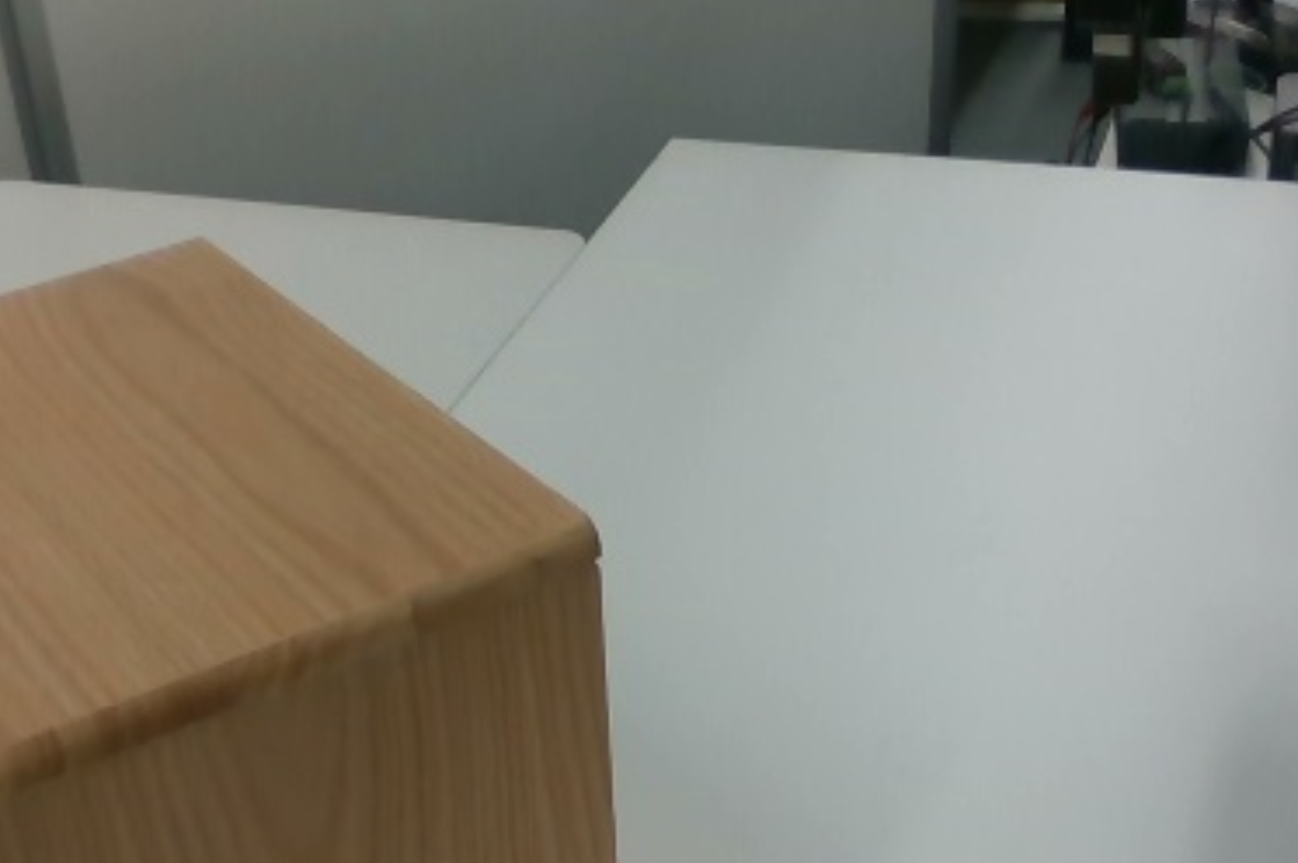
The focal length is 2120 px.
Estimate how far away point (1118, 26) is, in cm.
96.4
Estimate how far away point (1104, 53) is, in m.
0.992
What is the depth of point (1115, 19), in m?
0.963
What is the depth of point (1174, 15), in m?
1.066
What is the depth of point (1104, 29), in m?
0.970
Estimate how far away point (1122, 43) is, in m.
0.985
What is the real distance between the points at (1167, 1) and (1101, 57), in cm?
10.0
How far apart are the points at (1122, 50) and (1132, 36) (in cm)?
0.9
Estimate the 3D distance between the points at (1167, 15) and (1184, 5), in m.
0.010
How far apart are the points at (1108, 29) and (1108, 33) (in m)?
0.013
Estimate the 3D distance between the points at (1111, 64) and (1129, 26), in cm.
3.2
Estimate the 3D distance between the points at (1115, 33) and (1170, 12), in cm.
10.7
